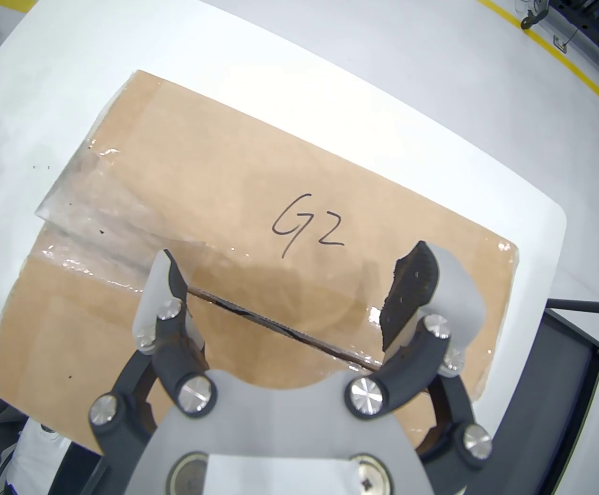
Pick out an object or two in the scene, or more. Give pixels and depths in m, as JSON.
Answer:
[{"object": "box", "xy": [232, 164], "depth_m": 0.144}]

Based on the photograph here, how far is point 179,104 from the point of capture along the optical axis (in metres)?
0.141

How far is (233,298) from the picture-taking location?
0.140 metres

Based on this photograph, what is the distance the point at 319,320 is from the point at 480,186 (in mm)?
377

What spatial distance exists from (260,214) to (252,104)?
256 mm

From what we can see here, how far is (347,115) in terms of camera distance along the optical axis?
0.332 meters

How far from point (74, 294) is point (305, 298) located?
14.1 cm

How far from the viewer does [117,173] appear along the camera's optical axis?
131 millimetres

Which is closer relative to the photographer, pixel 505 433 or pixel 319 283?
pixel 319 283

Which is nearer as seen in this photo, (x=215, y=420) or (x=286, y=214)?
(x=215, y=420)

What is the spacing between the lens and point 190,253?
0.449 ft

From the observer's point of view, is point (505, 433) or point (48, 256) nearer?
point (48, 256)

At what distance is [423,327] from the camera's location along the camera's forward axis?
72 mm

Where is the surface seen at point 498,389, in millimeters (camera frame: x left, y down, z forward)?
(-316, 226, 345)

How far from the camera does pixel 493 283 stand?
16.7 centimetres

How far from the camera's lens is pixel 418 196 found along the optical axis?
16.5cm

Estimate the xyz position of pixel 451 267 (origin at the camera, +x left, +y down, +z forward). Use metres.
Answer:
(-0.055, 0.008, 0.083)

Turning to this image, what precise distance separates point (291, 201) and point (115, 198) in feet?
0.361
